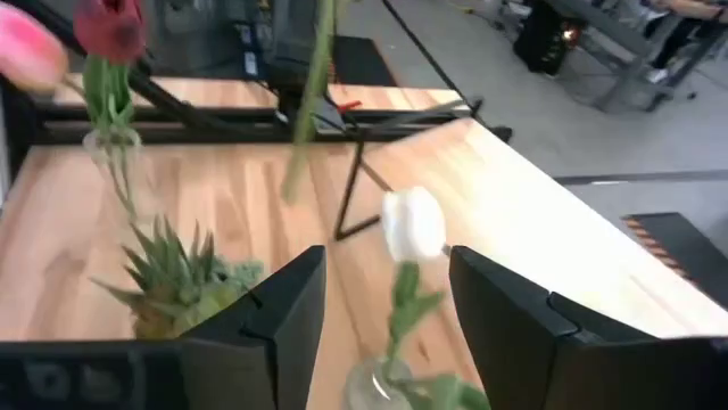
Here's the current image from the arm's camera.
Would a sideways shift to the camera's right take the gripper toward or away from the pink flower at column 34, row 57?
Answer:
Away from.
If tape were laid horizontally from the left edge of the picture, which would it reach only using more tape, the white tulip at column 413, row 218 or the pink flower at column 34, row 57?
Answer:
The white tulip.
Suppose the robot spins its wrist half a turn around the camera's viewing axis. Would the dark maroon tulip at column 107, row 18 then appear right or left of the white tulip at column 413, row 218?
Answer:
Right.
